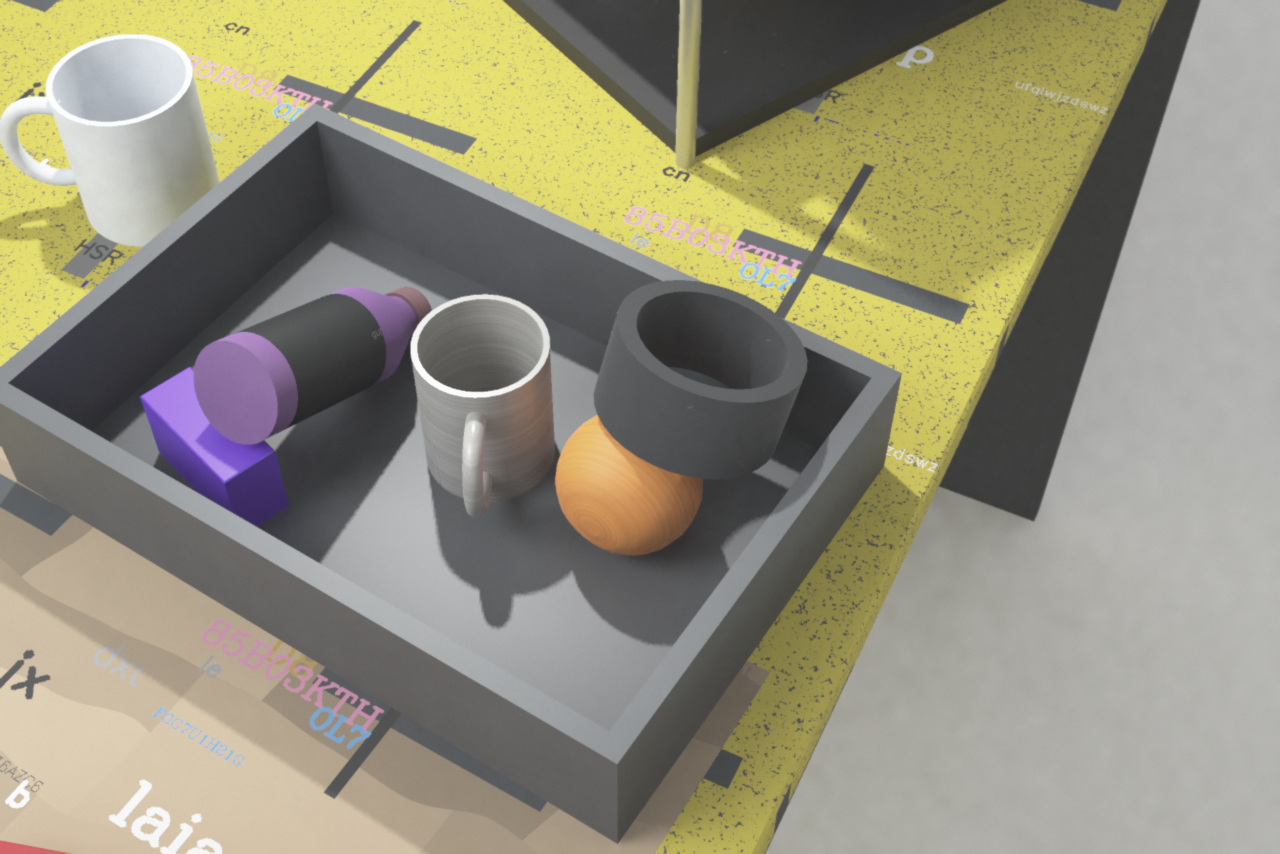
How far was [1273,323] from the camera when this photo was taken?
213.5 cm

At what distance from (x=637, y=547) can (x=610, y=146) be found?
33.6cm

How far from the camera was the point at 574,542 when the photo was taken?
0.863 metres

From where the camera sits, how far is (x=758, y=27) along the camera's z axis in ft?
3.664

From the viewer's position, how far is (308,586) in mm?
761

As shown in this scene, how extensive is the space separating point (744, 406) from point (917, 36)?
449 mm

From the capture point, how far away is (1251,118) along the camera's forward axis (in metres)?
2.390

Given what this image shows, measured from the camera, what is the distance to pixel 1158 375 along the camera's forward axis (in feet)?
6.817

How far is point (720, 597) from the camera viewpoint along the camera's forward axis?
75.6cm

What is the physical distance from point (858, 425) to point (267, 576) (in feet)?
0.954

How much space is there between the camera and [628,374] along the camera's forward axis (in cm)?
78.8

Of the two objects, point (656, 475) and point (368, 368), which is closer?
point (656, 475)

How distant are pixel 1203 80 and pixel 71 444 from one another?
203.1 centimetres

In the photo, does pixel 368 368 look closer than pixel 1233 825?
Yes

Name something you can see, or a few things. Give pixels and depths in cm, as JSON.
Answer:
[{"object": "block", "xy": [213, 454], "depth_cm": 83.8}]

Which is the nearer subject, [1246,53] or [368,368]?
[368,368]

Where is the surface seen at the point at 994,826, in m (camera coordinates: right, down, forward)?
(0.356, 0.402, 1.691)

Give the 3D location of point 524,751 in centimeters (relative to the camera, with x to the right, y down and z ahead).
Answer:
(-5.1, 14.4, 74.9)
